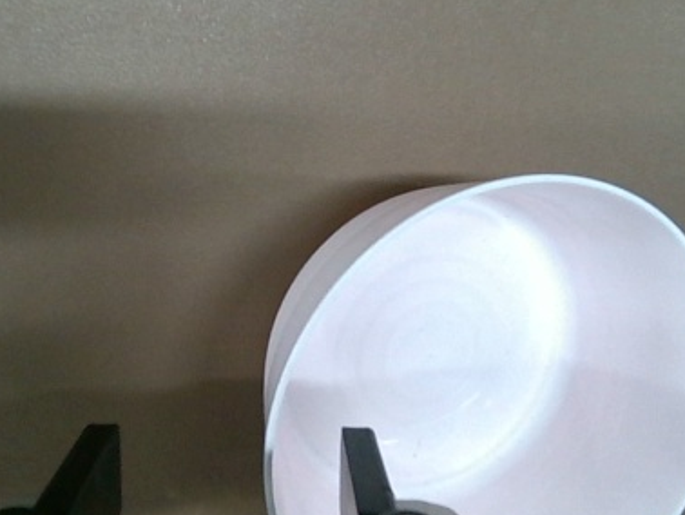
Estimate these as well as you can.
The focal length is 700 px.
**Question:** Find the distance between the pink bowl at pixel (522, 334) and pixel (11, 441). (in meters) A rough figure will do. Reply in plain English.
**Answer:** The actual distance between the pink bowl at pixel (522, 334) and pixel (11, 441) is close to 0.14 meters.

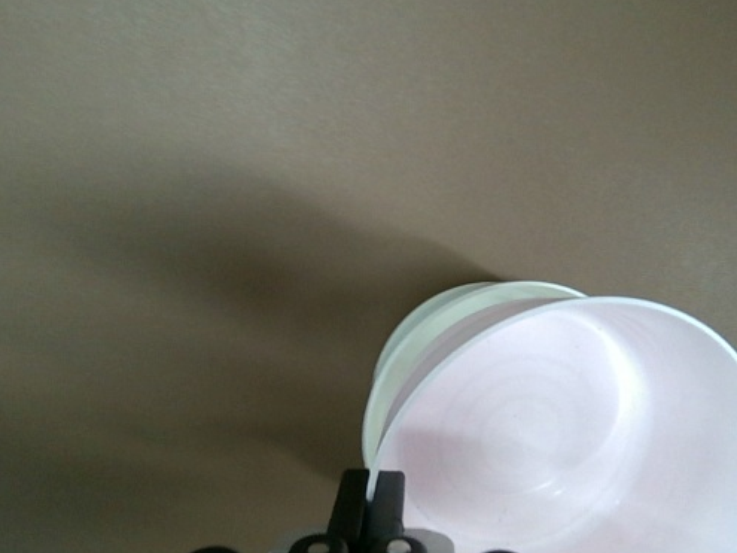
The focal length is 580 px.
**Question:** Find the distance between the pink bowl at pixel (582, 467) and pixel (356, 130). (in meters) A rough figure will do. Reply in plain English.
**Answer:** The actual distance between the pink bowl at pixel (582, 467) and pixel (356, 130) is close to 0.15 meters.

